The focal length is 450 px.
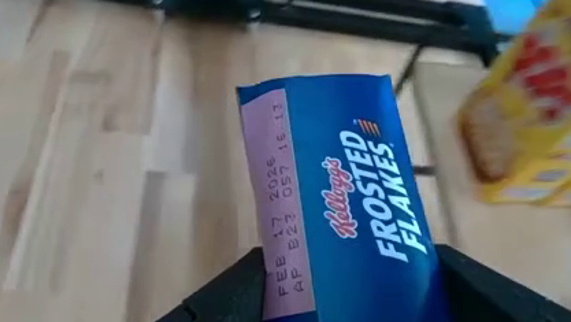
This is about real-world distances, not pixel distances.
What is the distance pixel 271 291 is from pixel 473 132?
24.0 cm

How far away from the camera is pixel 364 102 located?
0.354 feet

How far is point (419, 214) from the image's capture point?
0.308 feet

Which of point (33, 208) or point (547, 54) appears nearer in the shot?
point (547, 54)

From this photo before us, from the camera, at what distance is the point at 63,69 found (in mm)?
461

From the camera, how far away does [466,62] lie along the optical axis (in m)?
0.59

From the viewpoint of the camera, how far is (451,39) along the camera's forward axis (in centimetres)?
59.3

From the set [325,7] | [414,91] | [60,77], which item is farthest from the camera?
[325,7]

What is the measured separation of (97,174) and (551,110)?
354 mm

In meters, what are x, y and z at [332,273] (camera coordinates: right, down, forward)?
(0.009, 0.022, 0.086)

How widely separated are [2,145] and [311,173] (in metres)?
0.39

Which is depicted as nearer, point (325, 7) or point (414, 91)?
point (414, 91)

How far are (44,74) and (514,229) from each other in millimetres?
440

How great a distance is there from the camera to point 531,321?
64 millimetres

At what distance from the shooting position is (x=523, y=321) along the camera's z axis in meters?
0.06

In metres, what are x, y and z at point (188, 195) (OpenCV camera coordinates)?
(-0.087, 0.031, 0.406)

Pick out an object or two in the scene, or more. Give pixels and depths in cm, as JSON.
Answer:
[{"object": "blue box", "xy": [338, 250], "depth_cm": 8.8}]

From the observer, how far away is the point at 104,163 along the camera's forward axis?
40.9 cm
